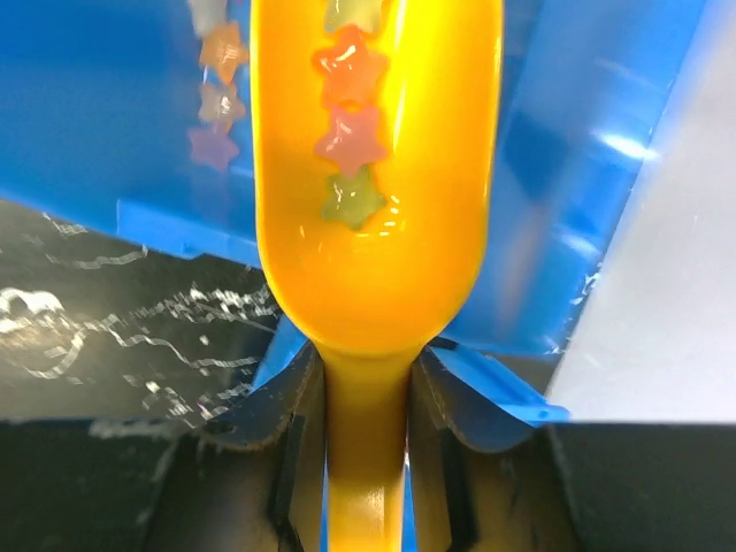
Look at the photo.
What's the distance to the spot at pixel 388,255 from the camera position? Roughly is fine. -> 123 mm
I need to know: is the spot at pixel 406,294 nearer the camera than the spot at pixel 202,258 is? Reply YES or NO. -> YES
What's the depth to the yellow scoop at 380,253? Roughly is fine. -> 123 mm
